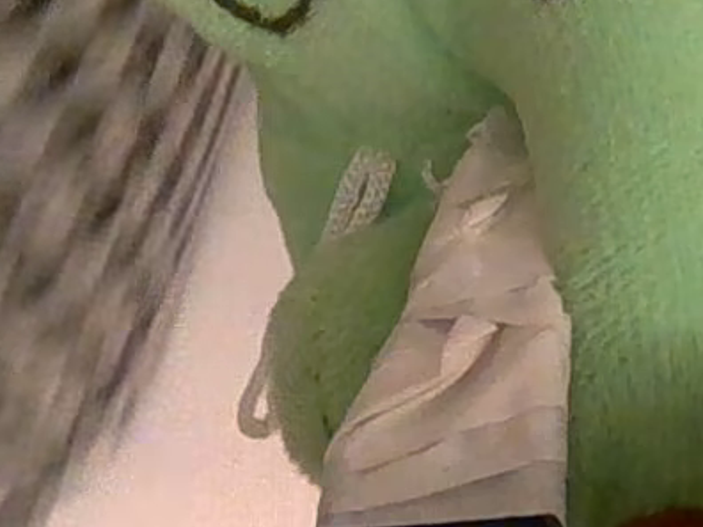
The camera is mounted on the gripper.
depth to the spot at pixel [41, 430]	26.8 centimetres
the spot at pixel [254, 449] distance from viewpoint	31.0 centimetres
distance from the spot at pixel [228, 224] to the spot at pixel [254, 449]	6.5 centimetres
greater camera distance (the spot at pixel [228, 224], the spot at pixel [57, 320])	the spot at pixel [228, 224]
